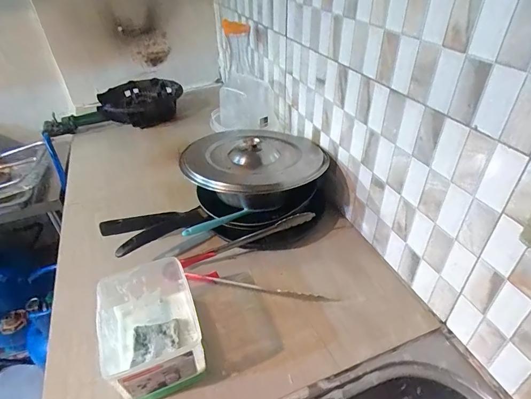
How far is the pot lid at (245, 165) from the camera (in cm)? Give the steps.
Edge pixels: (178, 161), (329, 161)
Real size: about 31.5 cm
Size in the image = 329 - 178 = 151 px
Focal length: about 340 px
Distance = focal length * real size / size in the image = 340 * 31.5 / 151 = 70.9 cm
